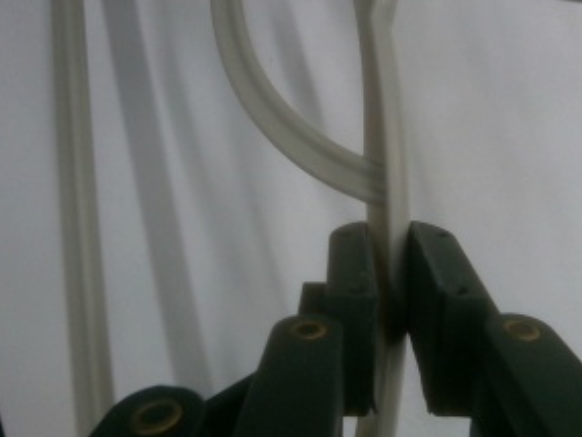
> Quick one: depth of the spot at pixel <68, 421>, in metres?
0.158
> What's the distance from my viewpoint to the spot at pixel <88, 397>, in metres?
0.159
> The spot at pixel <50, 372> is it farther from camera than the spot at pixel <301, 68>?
nope
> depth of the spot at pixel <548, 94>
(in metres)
0.201
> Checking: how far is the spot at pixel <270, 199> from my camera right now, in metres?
0.177
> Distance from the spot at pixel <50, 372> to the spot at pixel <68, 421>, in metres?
0.018
